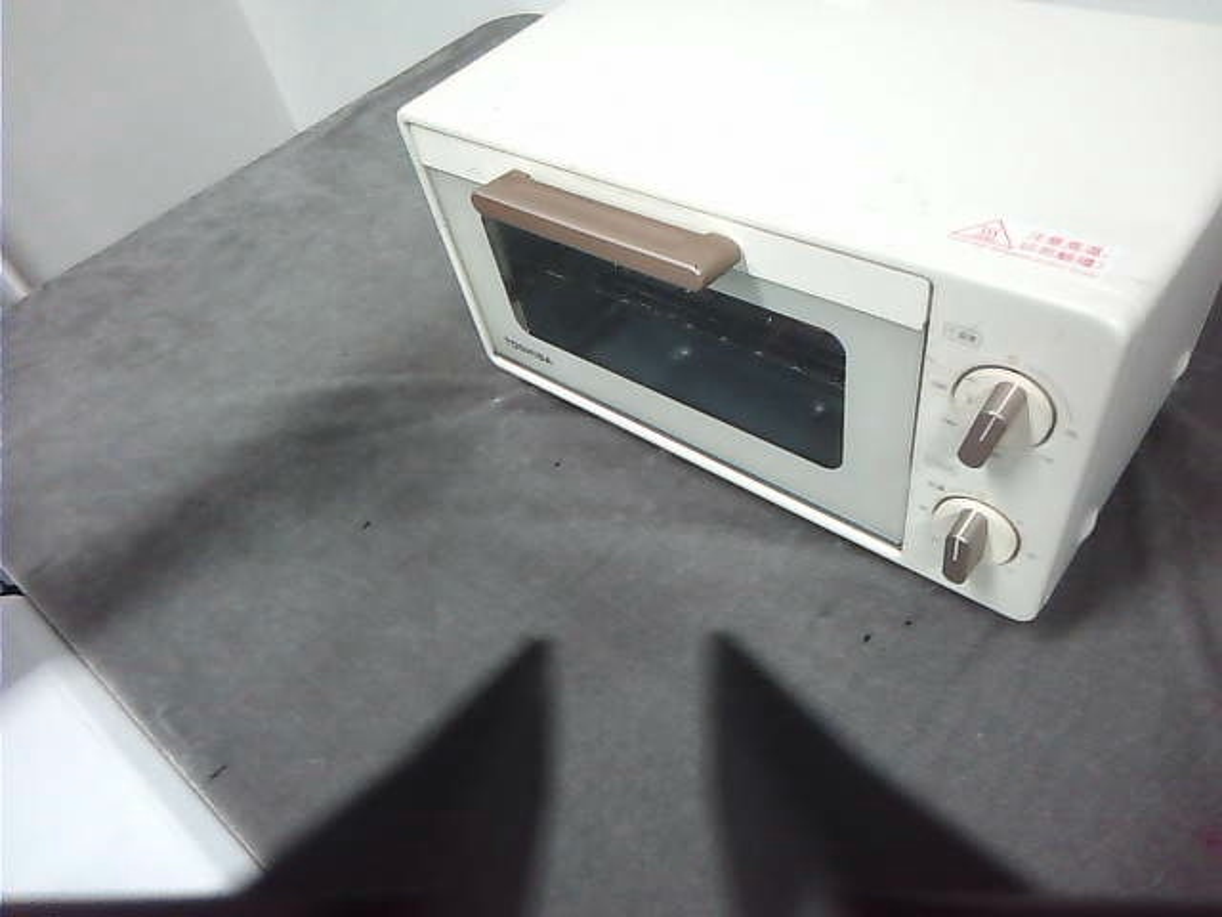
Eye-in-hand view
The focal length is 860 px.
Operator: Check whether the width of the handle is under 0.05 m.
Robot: yes
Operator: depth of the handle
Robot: The depth is 0.343 m.
